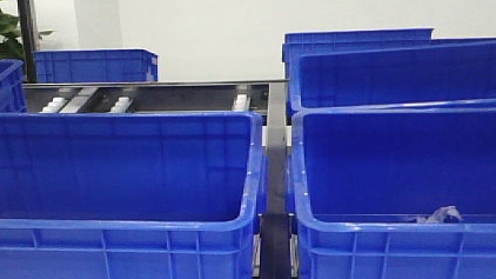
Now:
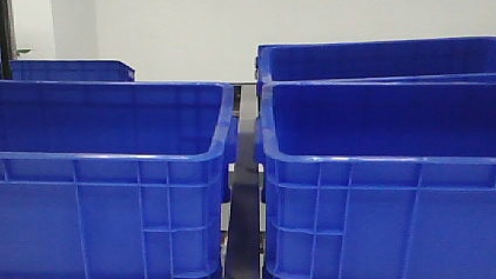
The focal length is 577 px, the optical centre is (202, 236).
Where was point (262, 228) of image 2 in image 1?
[294, 274]
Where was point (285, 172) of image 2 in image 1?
[318, 238]
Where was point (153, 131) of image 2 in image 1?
[180, 161]
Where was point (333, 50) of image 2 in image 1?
[365, 57]
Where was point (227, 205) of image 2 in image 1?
[257, 240]
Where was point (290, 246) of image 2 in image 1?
out of view
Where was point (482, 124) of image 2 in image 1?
out of view
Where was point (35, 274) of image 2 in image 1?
out of view
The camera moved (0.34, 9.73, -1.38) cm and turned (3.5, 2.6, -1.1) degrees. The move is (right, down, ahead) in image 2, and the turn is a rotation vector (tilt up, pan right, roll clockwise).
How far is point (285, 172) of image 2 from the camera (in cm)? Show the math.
Match in image 1: (318, 238)
Lens distortion: small
Corrected for the turn = (318, 238) rotated by (-3.5, -2.6, 1.1) degrees = (291, 275)
Parallax in y = 275 - 172 = 103 px
Pixels from centre = 275 - 236 = 39 px
Depth = (focal length · move down - pixels from centre · move ahead) / parallax = (577 · 9.73 - 39 · (-1.38)) / 103 = (5614.21 - (-53.82)) / 103 = 5668.03 / 103 = 55.0 cm
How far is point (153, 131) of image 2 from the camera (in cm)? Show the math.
Match in image 1: (180, 161)
Lens distortion: small
Corrected for the turn = (180, 161) rotated by (-3.5, -2.6, 1.1) degrees = (155, 196)
Parallax in y = 196 - 131 = 65 px
Pixels from centre = 196 - 236 = -40 px
Depth = (focal length · move down - pixels from centre · move ahead) / parallax = (577 · 9.73 - (-40) · (-1.38)) / 65 = (5614.21 - 55.2) / 65 = 5559.01 / 65 = 85.5 cm
